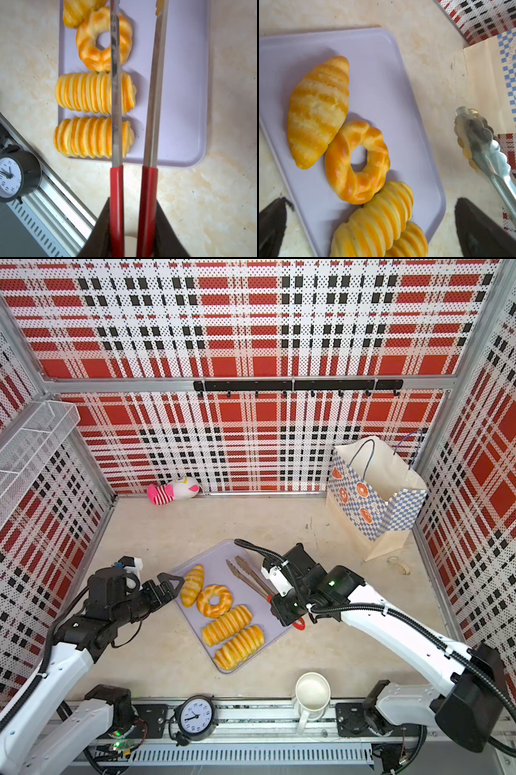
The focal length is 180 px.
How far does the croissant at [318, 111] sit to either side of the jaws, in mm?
55 mm to the left
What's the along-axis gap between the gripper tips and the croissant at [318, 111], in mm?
110 mm
